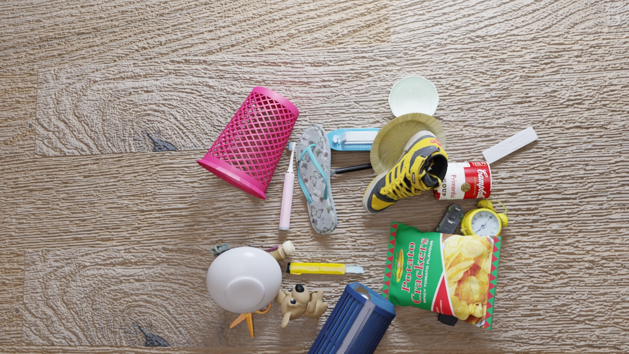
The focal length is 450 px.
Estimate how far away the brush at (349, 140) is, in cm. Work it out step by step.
Edge pixels: (326, 134), (377, 133)
Physical size parallel to the image plane ≈ 12.3 cm
Size in pixels = √((377 − 326)² + (134 − 133)²) = 51 px
Depth = focal length × physical size / size in pixels = 450 × 12.3 / 51 = 108.5 cm
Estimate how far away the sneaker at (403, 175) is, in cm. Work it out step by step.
Edge pixels: (436, 136), (368, 211)
Physical size parallel to the image plane ≈ 22.7 cm
Size in pixels = √((436 − 368)² + (211 − 136)²) = 101 px
Depth = focal length × physical size / size in pixels = 450 × 22.7 / 101 = 101.1 cm
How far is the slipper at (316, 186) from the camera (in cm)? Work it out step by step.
Edge pixels: (310, 125), (320, 233)
Physical size parallel to the image plane ≈ 26.5 cm
Size in pixels = √((320 − 310)² + (233 − 125)²) = 108 px
Depth = focal length × physical size / size in pixels = 450 × 26.5 / 108 = 110.4 cm
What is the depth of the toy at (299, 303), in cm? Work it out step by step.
Edge pixels: (277, 302), (327, 303)
Physical size parallel to the image plane ≈ 11.7 cm
Size in pixels = √((327 − 277)² + (303 − 302)²) = 50 px
Depth = focal length × physical size / size in pixels = 450 × 11.7 / 50 = 105.3 cm
